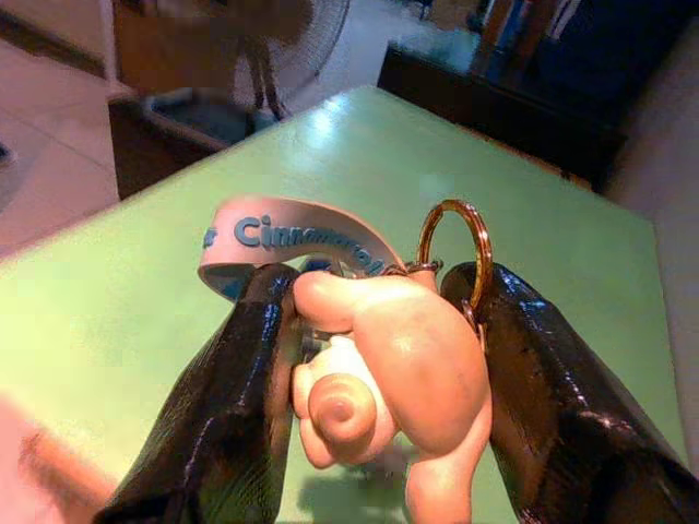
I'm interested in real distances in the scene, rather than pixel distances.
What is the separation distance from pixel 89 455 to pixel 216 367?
0.698 feet

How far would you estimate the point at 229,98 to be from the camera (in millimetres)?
1011

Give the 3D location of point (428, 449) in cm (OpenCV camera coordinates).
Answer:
(1.3, 3.1, 7.2)

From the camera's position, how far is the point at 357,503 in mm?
234

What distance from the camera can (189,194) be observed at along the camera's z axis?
0.385 m

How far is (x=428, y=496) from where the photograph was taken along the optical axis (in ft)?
0.232

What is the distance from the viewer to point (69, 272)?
0.970 feet

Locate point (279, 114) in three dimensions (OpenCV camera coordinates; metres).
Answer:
(-0.150, -0.307, 0.921)

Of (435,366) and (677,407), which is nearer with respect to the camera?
(435,366)

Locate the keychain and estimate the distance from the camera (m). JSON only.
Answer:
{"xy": [381, 370], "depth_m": 0.072}

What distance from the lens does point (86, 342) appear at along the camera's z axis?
10.40 inches

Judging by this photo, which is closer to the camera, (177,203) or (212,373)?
(212,373)

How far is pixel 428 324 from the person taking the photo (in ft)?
0.239

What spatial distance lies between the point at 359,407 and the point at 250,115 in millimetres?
1005

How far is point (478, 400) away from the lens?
0.072 metres

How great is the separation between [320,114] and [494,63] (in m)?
0.594

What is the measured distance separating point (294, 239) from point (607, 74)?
1082 millimetres

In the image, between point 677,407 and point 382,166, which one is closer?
point 677,407
